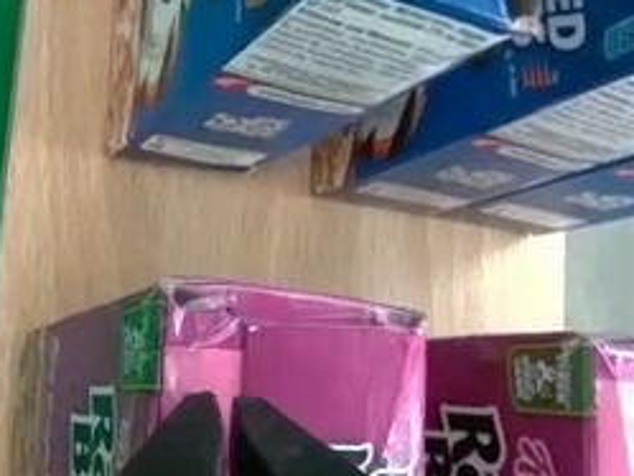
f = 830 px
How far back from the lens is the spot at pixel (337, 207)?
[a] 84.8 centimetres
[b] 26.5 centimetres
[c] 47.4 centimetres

b

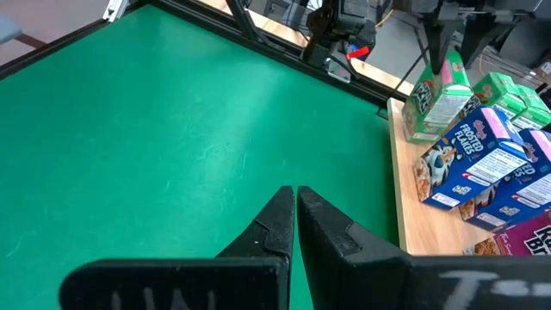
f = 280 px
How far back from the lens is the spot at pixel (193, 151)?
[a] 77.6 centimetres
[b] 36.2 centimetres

b

